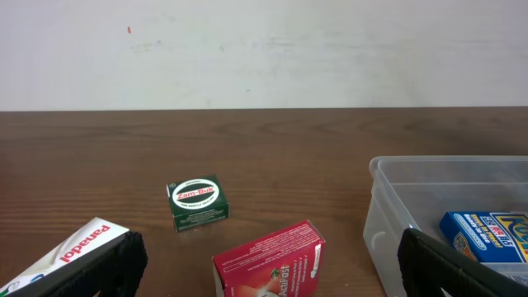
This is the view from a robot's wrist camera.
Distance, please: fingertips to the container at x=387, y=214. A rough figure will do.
16 cm.
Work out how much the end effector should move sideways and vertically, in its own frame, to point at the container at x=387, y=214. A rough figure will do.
Right 10 cm; down 7 cm.
